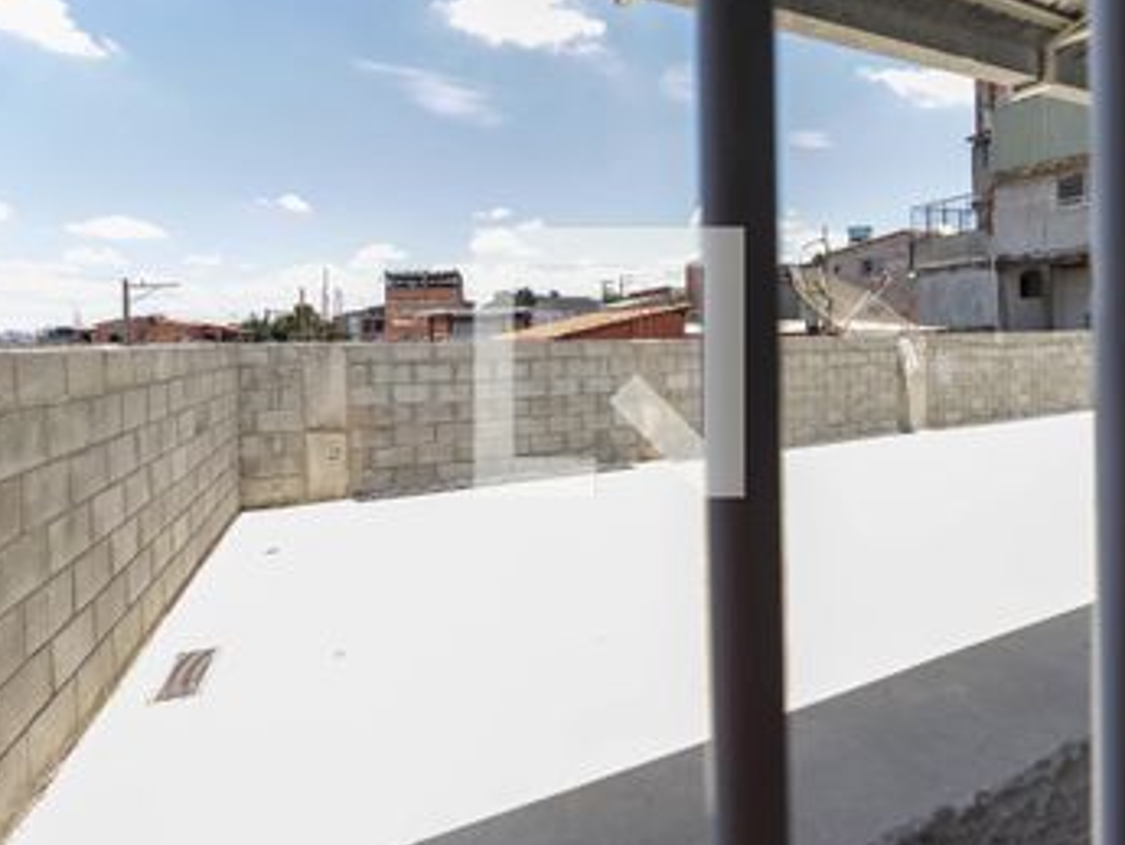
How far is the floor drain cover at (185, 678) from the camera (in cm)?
254.3
